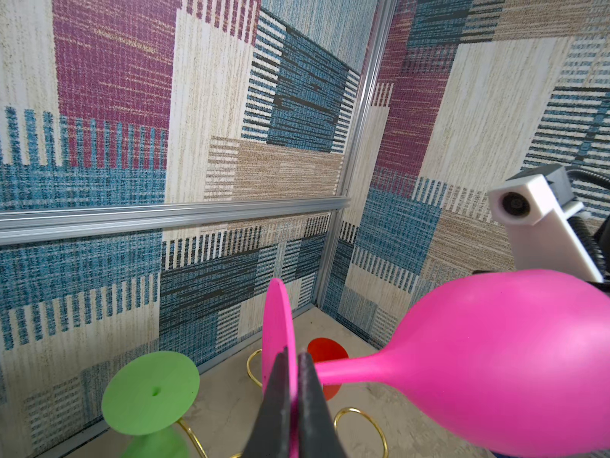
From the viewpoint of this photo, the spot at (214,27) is 39.3 cm away.
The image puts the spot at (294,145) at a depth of 63.6 cm.
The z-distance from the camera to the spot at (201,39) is 38.7 cm.
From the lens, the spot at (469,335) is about 11.4 cm away.
